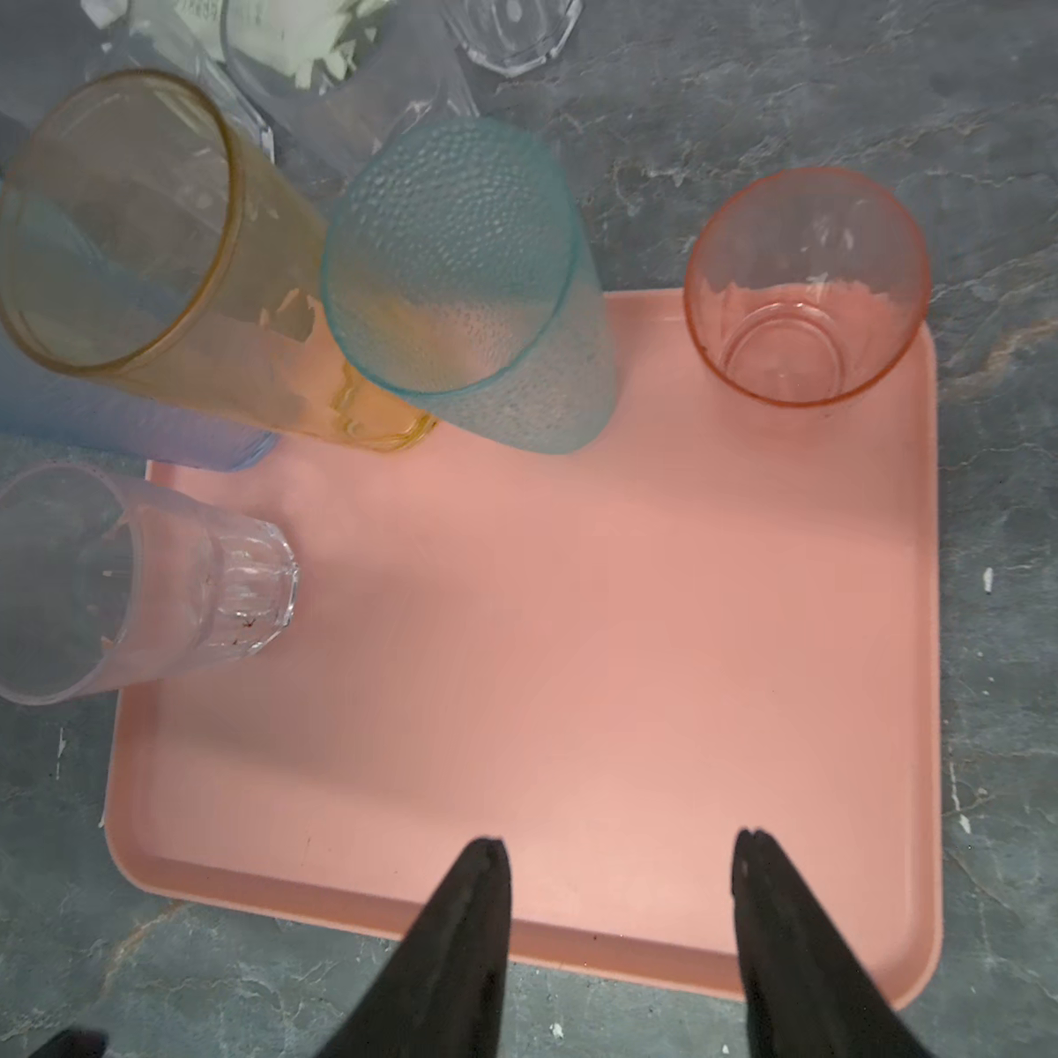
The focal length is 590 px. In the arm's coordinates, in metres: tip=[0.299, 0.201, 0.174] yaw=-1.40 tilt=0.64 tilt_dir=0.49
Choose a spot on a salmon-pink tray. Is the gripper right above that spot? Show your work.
Salmon-pink tray: at (604, 655)
Going straight down, the gripper lands at: (700, 705)
Offset right in the picture ≈ -0.042 m
Offset up in the picture ≈ 0.019 m
Picture right, in the arm's axes = (cos(yaw), sin(yaw)) = (cos(-1.40), sin(-1.40)) = (0.170, -0.985)
Picture up, in the arm's axes = (-sin(yaw), cos(yaw)) = (0.985, 0.170)
Move = offset right × picture right + offset up × picture up = -0.042 × (0.170, -0.985) + 0.019 × (0.985, 0.170) = (0.012, 0.045) m
Target = tip + move = (0.299, 0.201) + (0.012, 0.045) = (0.311, 0.246) m
Length of the move = √(0.012² + 0.045²) = 0.047 m
Lined up (within 0.02 m)? 0.047 ≥ 0.02, so no
